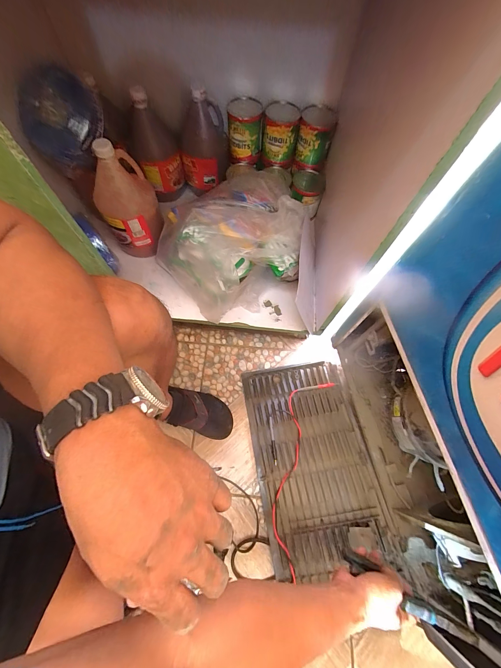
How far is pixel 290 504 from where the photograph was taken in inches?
24.23

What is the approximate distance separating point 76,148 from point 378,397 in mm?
923

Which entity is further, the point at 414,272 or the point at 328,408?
the point at 328,408

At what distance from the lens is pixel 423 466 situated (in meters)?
0.580

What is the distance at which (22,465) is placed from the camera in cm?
40.1

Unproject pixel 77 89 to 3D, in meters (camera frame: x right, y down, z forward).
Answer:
(-0.379, -0.537, 0.568)

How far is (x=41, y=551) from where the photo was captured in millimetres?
427

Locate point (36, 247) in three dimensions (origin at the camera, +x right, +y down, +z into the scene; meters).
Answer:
(-0.191, -0.077, 0.230)

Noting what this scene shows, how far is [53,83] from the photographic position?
559mm

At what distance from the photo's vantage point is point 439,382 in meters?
0.370

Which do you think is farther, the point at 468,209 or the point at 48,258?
the point at 468,209

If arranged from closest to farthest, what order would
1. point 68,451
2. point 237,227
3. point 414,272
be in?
point 68,451, point 414,272, point 237,227

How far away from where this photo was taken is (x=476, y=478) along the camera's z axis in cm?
33.3

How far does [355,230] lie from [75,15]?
0.898 m

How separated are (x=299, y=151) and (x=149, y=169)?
1.445 feet

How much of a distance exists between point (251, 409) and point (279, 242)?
44.8 centimetres

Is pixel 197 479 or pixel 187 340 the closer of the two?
pixel 197 479

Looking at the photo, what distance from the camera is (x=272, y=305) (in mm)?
737

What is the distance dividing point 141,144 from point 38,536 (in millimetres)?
960

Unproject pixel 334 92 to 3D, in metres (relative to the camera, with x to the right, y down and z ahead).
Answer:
(0.248, -0.715, 0.768)

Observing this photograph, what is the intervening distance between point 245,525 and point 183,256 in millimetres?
661

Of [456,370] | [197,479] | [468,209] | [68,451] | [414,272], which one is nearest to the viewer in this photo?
[68,451]

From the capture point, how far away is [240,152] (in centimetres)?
77.3
